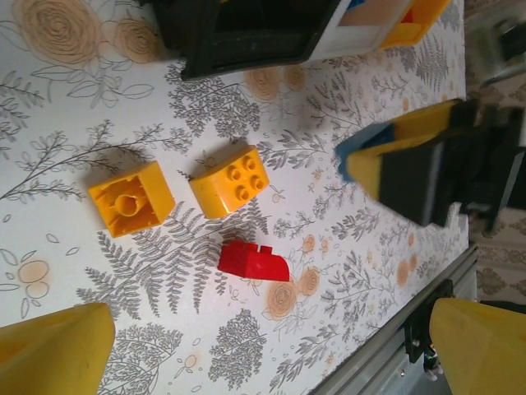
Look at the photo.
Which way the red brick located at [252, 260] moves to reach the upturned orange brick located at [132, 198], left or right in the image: left.
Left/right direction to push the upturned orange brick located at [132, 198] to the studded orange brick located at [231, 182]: right.
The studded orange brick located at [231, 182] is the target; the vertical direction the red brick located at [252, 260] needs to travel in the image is up.
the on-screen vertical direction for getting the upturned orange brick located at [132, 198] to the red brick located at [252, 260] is down
